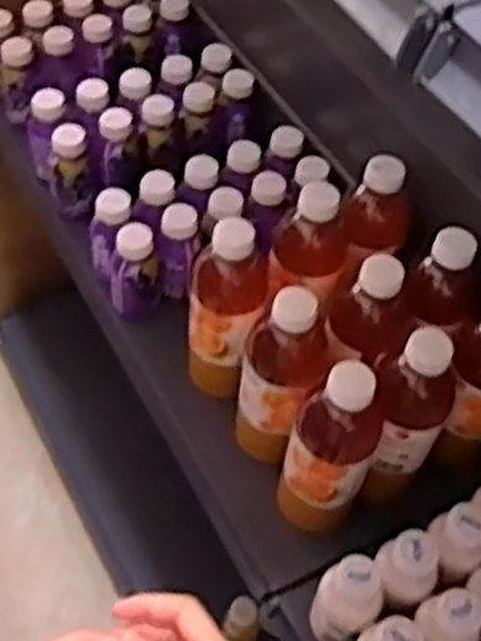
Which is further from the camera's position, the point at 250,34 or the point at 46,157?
the point at 250,34

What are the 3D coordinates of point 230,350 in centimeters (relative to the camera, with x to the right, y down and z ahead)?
(-1.1, 3.2, 93.8)

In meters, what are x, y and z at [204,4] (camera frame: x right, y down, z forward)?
(-0.053, -0.462, 1.273)

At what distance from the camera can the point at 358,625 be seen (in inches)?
31.22

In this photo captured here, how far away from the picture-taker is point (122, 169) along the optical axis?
1138 mm

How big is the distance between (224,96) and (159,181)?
0.201 meters

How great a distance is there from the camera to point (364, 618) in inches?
31.08

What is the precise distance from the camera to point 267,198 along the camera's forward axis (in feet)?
3.481

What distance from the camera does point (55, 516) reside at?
1726 millimetres

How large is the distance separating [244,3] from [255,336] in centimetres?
60.3

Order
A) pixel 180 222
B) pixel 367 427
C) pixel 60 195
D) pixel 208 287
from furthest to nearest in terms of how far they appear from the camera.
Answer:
pixel 60 195 → pixel 180 222 → pixel 208 287 → pixel 367 427

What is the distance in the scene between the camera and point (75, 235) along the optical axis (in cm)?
117.8

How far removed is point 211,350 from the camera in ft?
3.124

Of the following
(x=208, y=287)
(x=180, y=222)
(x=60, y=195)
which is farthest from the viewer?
(x=60, y=195)

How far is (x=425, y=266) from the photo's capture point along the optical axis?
2.909ft

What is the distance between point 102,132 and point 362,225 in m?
0.369

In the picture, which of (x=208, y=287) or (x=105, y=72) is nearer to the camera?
(x=208, y=287)

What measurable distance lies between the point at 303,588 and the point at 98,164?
571 mm

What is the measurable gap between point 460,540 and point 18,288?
1277 mm

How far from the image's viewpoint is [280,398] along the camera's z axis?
886 millimetres

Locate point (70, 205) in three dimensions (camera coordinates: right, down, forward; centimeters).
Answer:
(-22.6, -15.3, 115.8)

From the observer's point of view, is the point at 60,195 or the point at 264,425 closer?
the point at 264,425

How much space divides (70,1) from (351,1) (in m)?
0.992
